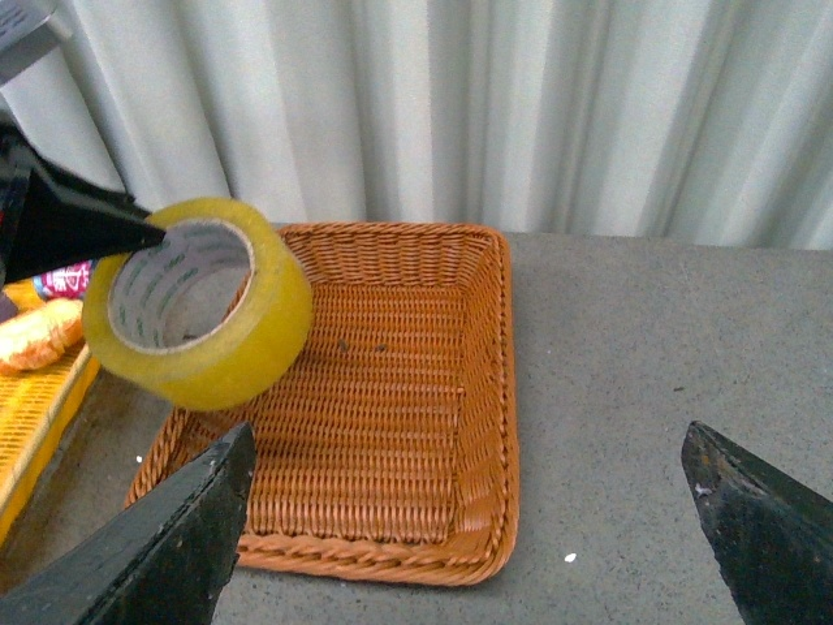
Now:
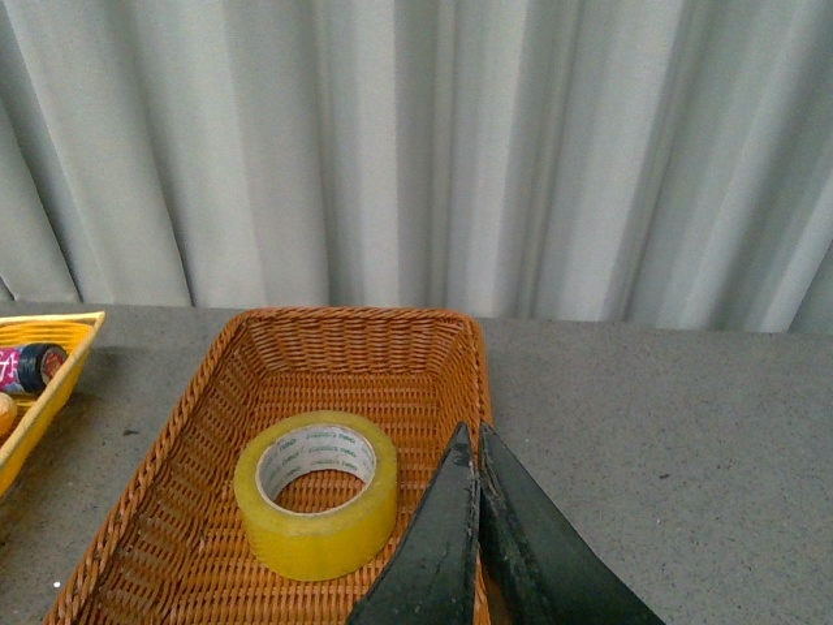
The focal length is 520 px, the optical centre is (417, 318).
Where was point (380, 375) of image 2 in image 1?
[412, 288]
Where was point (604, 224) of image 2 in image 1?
[645, 135]
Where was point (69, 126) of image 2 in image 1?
[111, 45]
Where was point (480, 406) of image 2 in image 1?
[502, 319]
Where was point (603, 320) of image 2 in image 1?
[639, 236]
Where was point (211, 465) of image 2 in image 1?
hidden
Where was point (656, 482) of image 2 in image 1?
[670, 394]
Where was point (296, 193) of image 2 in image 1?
[330, 107]
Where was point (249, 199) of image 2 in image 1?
[285, 115]
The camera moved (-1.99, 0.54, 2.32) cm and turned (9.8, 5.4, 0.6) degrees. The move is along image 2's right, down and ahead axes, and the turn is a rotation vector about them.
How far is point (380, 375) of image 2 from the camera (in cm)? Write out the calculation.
In image 1: (412, 288)
Lens distortion: small
With the camera's turn undone = (412, 288) rotated by (-9.8, -5.4, -0.6) degrees = (363, 378)
Parallax in x = 363 - 380 = -17 px
Pixels from centre = 363 - 417 = -54 px
Depth = (focal length * move right - pixels from centre * move ahead) / parallax = (520 * (-1.99) - (-54) * 2.32) / (-17) = (-1034.8 - (-125.28)) / (-17) = -909.52 / (-17) = 53.5 cm
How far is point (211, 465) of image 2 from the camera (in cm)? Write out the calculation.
In image 1: hidden, so can't triangulate
Estimated depth ~ 40.7 cm
